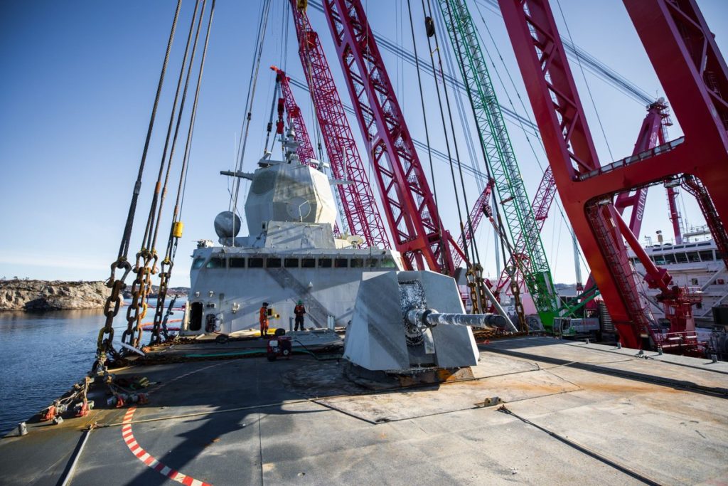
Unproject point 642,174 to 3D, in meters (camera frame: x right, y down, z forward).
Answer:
(7.56, -1.85, 8.92)

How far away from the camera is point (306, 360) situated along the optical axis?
6.71 metres

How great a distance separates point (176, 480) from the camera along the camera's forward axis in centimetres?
234

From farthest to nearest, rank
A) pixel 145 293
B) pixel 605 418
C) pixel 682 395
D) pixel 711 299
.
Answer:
pixel 711 299, pixel 145 293, pixel 682 395, pixel 605 418

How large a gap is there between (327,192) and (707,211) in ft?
47.4

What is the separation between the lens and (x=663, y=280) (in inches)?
503

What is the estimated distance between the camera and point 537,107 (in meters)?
11.3

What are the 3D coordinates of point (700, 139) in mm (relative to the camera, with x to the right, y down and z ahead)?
(7972, -2458, 7773)

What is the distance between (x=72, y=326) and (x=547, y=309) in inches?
1616

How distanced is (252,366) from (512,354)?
528 centimetres

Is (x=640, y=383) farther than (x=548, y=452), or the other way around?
(x=640, y=383)

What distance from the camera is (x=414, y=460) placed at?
260 centimetres

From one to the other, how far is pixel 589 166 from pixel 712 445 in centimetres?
1089

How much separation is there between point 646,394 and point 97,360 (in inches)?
289

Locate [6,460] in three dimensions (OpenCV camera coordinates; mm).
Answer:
(-2837, 1724, 2602)

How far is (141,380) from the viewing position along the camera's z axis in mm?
4656

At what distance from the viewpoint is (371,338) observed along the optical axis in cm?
471

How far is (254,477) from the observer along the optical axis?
93.3 inches

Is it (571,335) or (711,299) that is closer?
(571,335)

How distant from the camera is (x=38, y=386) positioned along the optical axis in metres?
10.8

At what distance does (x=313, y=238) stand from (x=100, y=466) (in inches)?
456

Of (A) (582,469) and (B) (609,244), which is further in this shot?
(B) (609,244)

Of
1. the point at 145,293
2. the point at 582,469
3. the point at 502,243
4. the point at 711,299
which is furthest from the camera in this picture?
the point at 711,299
